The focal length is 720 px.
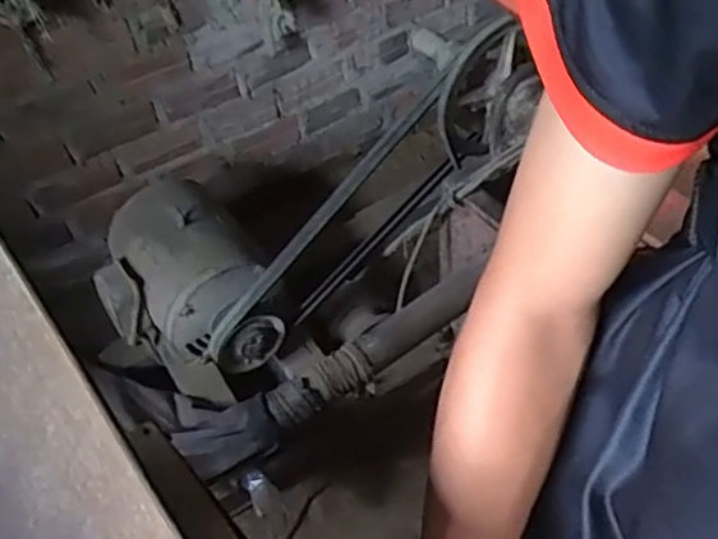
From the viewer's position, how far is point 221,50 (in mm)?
1688

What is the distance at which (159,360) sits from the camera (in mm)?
1629

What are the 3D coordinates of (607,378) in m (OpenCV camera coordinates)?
(0.138, 0.061, 0.399)

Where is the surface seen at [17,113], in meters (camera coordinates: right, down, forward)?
(-0.726, -0.333, 1.531)

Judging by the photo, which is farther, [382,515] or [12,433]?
[382,515]

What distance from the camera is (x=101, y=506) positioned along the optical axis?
44.6 centimetres

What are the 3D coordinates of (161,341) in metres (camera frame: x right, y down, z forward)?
(-0.436, 0.159, 1.590)

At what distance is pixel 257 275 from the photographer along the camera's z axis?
55.30 inches

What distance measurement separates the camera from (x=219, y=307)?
4.607ft

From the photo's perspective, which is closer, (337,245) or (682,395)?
(682,395)

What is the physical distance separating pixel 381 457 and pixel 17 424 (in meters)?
1.127

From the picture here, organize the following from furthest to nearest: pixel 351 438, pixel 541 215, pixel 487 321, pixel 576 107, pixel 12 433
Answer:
pixel 351 438, pixel 12 433, pixel 487 321, pixel 541 215, pixel 576 107

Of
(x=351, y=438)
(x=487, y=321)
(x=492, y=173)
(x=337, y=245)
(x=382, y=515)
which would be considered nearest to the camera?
(x=487, y=321)

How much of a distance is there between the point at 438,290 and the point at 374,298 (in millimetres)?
397

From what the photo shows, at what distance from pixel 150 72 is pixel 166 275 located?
0.494 metres

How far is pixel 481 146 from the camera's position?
142.6cm

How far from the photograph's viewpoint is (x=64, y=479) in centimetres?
47.3

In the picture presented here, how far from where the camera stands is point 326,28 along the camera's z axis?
1.809m

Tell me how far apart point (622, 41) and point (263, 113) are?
5.467 ft

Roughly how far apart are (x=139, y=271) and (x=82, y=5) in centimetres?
52.9

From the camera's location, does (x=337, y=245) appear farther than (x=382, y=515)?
Yes

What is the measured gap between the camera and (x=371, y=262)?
61.35 inches

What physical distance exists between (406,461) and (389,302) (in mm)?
349
